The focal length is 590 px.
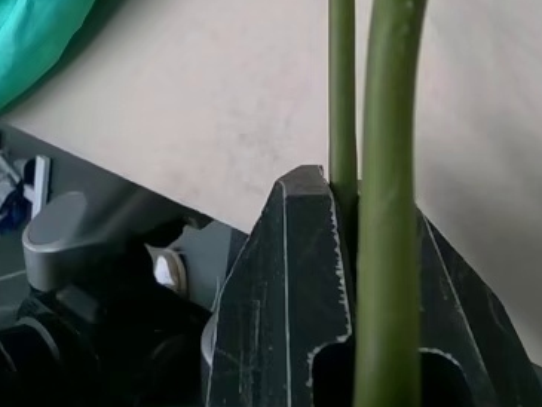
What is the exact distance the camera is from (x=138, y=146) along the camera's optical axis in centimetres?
18.8

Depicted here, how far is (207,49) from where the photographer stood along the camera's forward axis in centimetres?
16.2

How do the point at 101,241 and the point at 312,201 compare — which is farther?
the point at 101,241

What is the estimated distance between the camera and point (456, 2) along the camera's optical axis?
4.28 inches

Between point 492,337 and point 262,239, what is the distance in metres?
0.03

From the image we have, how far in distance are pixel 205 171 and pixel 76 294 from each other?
0.726ft

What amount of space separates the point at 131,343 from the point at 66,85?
163mm

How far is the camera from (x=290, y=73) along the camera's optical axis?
0.14 meters

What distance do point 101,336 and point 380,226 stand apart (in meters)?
0.29

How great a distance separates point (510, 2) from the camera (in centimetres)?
10.2

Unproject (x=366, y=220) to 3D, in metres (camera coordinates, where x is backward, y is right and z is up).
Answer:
(-0.063, 0.010, -0.002)

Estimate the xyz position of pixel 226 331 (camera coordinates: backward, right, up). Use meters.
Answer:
(-0.066, -0.005, -0.014)

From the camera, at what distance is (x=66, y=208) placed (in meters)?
0.45

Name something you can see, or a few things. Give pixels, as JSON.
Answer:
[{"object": "wire", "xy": [394, 98]}]

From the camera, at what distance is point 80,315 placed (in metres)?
0.34

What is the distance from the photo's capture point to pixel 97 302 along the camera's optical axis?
0.34 meters

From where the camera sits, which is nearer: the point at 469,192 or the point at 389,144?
the point at 389,144

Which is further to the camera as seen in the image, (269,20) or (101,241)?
(101,241)
